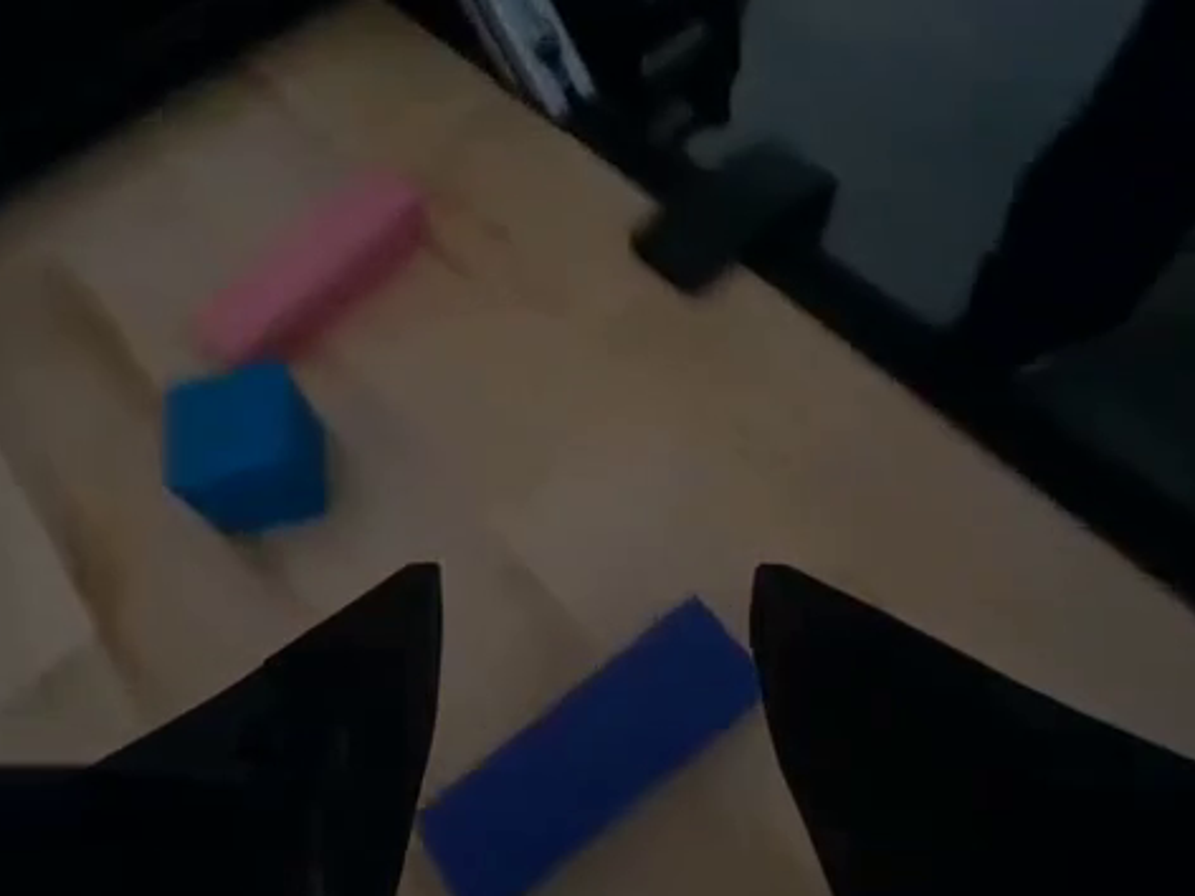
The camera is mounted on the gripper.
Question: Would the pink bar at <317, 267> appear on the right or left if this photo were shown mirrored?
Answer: Right

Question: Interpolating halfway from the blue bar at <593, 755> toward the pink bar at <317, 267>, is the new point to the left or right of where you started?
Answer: Left

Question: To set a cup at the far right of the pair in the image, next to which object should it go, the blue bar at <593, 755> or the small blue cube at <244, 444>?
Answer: The blue bar

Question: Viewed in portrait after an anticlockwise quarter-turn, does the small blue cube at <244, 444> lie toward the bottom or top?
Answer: Bottom

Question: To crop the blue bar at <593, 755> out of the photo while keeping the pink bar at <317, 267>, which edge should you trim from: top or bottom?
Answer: Bottom

